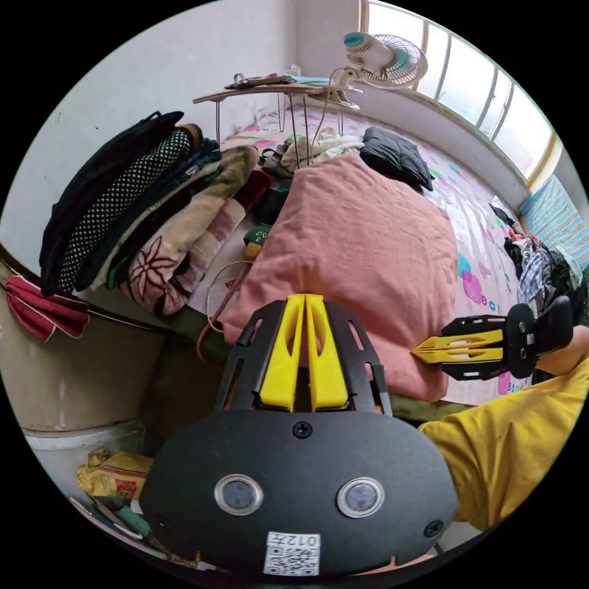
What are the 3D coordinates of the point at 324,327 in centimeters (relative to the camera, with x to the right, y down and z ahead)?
(1.6, 1.6, 9.5)

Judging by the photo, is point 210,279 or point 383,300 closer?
point 383,300

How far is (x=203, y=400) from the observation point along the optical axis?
0.814m

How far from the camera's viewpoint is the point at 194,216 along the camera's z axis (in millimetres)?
281

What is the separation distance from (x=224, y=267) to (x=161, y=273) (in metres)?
0.150

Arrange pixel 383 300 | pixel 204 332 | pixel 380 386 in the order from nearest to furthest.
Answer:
pixel 380 386, pixel 383 300, pixel 204 332

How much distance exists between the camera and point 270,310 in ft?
0.345

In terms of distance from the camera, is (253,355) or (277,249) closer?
(253,355)

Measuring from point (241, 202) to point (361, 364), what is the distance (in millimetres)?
466

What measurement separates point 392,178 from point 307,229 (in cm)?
67.2

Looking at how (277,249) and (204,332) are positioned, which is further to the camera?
(204,332)

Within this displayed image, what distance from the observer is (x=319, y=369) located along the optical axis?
7.3 cm

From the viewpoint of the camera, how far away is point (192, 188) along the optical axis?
0.273 m

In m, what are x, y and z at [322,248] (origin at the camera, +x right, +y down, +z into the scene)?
(0.026, -0.050, 0.164)

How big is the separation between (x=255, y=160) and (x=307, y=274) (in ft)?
1.364

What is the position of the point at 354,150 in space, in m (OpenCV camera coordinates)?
(0.221, -0.558, 0.482)

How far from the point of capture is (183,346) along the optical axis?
35.42 inches

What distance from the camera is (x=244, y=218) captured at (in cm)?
43.7

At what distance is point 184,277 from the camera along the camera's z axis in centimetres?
32.4

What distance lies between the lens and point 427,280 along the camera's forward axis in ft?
0.548

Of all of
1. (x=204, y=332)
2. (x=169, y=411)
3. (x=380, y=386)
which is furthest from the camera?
(x=169, y=411)

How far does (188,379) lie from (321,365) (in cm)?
110.3

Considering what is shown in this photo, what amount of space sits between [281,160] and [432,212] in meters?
0.511
